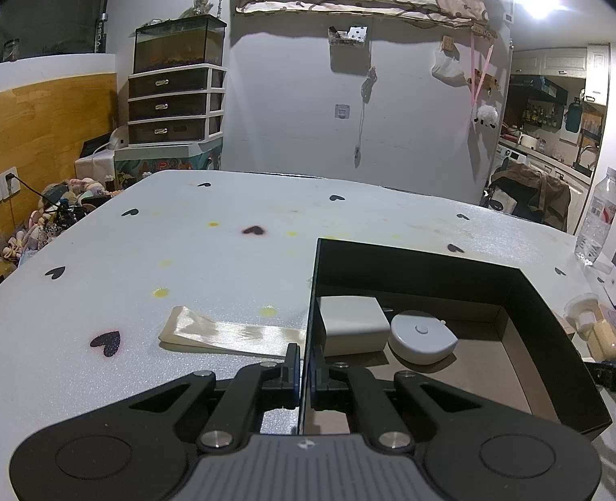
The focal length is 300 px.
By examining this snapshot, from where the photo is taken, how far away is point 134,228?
1.223 ft

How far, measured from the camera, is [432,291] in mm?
250

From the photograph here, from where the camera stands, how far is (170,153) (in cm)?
89.4

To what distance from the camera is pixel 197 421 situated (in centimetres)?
6.8

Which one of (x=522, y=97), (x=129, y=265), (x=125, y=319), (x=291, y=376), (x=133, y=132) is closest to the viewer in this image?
(x=291, y=376)

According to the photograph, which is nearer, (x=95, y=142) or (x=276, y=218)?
(x=276, y=218)

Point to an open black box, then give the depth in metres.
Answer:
(546, 312), 0.183 metres

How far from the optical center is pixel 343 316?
0.21m

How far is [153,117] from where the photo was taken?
89.7cm

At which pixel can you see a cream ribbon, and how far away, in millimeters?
(226, 332), 224 millimeters

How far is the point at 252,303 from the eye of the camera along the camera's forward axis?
0.867ft

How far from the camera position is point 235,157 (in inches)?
46.46

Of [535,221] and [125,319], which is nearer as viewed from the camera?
[125,319]

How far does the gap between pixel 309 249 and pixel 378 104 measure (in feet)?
3.02

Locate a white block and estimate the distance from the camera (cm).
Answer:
(353,324), 20.9 cm

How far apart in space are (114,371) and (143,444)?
171mm

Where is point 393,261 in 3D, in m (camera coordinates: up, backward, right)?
(-0.009, -0.240, 0.069)

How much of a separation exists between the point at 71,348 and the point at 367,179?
1.15 meters

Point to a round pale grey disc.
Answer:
[423,338]

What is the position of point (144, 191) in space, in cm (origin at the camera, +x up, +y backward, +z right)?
(12.0, -50.8, -30.9)

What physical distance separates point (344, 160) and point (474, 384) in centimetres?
106.6
